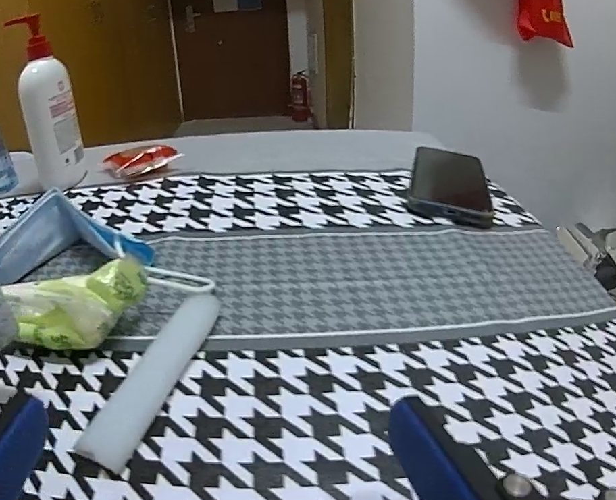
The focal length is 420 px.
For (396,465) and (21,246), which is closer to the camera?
(396,465)

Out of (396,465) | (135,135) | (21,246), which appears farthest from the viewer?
(135,135)

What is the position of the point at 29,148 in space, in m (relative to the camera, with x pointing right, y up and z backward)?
(-1.025, 0.410, -1.273)

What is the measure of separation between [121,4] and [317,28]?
1447 mm

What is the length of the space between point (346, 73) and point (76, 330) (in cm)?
275.2

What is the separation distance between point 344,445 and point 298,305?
9.2cm

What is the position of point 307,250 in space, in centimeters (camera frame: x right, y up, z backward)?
(0.0, 0.0, -28.2)

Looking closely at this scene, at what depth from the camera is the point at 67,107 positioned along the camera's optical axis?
0.364 meters

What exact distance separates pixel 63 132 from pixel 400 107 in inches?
48.94

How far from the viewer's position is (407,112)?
132.7 centimetres

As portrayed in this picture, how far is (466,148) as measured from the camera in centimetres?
135.3

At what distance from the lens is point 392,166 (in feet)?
1.435

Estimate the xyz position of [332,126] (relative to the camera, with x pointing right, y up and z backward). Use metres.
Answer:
(0.197, 0.863, -2.830)

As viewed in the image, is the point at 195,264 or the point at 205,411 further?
the point at 195,264

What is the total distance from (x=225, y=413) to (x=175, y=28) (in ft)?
12.837

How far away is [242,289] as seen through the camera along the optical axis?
0.790 feet

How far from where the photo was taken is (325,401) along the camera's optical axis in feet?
0.569

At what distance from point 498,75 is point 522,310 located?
4.245 ft

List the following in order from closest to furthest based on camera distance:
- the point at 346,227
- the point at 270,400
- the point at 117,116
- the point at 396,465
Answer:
the point at 396,465, the point at 270,400, the point at 346,227, the point at 117,116

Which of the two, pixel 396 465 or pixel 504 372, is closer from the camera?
pixel 396 465

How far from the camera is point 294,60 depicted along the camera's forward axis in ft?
11.698

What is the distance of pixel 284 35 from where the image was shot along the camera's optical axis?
135.22 inches

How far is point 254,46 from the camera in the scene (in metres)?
3.461
